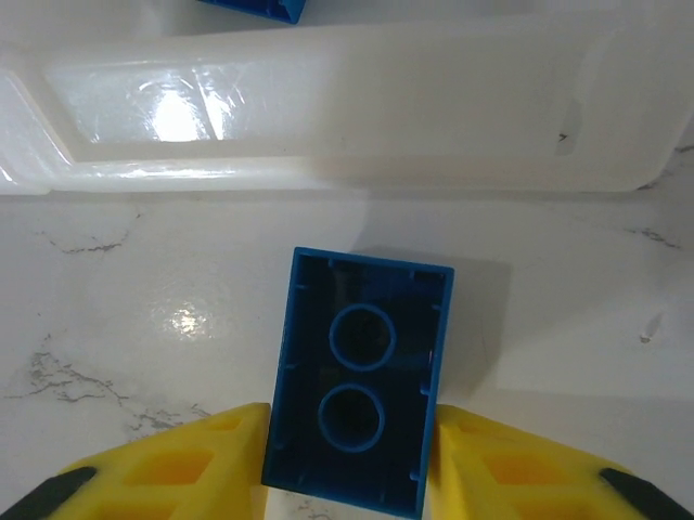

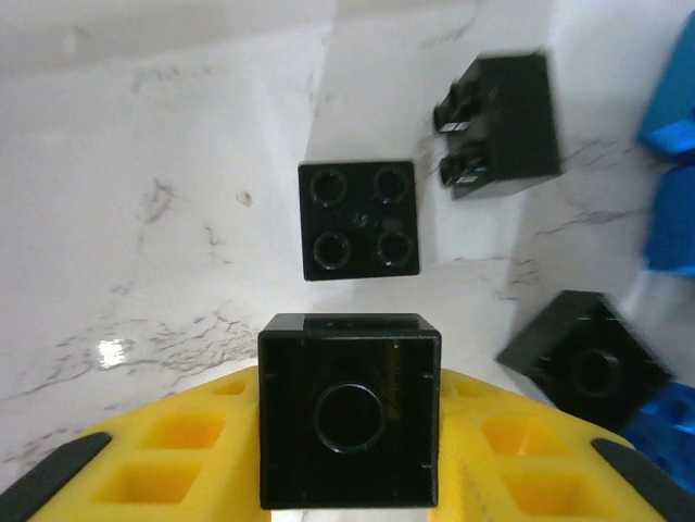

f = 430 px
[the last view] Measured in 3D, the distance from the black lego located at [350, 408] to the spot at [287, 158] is three inches.
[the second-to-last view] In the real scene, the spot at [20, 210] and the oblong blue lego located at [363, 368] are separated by five inches, point to point.
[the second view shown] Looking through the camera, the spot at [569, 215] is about five inches away.
